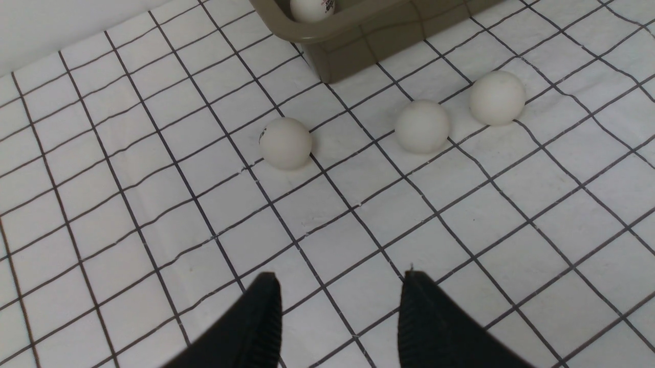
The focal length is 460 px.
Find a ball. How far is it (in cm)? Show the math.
Pixel: (497, 101)
Edge pixels: (470, 98), (526, 98)
Size in pixels = 526 - 470 = 56 px
True size ≈ 4.0 cm
Distance from the camera = focal length × true size / size in pixels = 460 × 4.0 / 56 = 32.9 cm
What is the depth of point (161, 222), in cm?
35.3
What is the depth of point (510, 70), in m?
0.38
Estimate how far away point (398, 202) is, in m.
0.34
